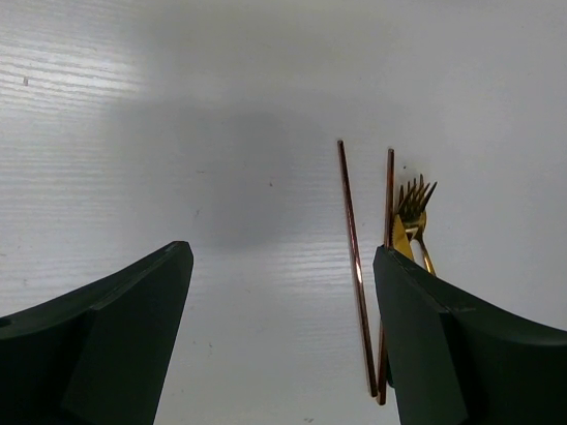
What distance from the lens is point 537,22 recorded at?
28.5 centimetres

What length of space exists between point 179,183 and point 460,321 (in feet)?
0.671

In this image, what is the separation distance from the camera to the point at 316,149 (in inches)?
10.61

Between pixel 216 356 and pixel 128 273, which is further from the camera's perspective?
pixel 216 356

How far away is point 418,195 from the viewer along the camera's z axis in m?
0.299

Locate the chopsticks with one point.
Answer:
(357, 267)

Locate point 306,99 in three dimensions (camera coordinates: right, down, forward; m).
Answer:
(0.015, -0.072, 0.257)

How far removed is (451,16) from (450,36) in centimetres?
1.3

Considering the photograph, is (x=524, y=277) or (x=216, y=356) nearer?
(x=216, y=356)

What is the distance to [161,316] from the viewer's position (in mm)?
123

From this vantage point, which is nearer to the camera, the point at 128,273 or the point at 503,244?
the point at 128,273

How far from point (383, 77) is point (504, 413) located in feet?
0.790

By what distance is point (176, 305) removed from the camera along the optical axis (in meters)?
0.137

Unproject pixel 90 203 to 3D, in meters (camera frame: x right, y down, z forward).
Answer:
(-0.114, -0.005, 0.242)

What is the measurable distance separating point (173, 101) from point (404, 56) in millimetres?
152

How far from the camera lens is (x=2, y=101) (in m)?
0.214

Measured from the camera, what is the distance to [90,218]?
0.244m

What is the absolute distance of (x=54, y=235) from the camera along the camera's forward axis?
24.2 cm
